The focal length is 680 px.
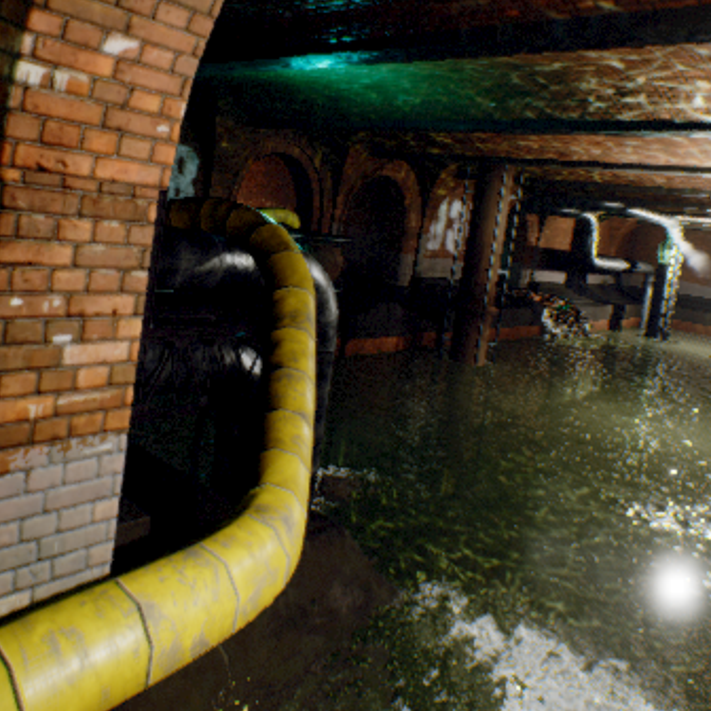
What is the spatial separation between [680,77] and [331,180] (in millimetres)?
11909

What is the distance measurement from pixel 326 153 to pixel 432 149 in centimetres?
317

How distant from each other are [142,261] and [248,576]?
4.89ft

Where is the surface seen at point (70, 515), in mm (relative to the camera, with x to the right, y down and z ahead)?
(-1114, 608, 2618)

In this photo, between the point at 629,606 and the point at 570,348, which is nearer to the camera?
the point at 629,606

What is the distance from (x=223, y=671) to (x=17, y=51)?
10.5 ft

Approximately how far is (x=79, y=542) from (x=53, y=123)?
163cm

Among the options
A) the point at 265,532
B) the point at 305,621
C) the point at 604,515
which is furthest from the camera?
the point at 604,515

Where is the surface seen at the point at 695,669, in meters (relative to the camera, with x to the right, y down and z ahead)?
(6.01, 5.53, 15.00)

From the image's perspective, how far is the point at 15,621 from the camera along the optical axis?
7.75 ft

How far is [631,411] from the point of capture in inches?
1429

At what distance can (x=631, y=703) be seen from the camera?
13.7 meters

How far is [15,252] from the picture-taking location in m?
2.13

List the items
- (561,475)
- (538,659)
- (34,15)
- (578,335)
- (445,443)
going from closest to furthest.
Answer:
(34,15), (538,659), (445,443), (561,475), (578,335)

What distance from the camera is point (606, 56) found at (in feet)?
26.8

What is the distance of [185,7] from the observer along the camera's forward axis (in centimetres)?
220

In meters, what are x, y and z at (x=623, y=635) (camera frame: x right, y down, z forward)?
(5.17, 5.42, 16.10)

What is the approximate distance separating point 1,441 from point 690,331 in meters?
43.2

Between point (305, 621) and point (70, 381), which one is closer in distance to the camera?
point (70, 381)

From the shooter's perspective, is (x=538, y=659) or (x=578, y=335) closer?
(x=538, y=659)

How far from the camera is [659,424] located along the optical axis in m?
35.4

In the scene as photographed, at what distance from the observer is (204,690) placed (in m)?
3.62

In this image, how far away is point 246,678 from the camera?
3.81m
